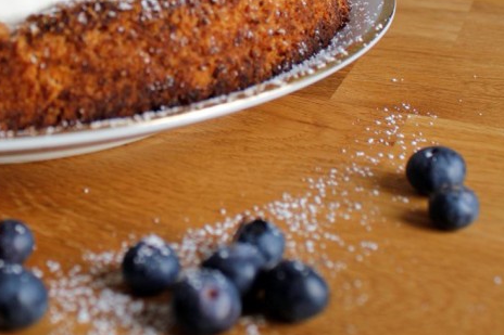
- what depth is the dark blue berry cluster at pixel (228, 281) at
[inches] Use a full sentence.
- The z-distance from the camera to the dark blue berry cluster at pixel (228, 281) is 12.4 in.
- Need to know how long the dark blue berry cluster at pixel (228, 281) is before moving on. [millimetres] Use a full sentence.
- A ruler laid along the dark blue berry cluster at pixel (228, 281) would read about 42 mm.
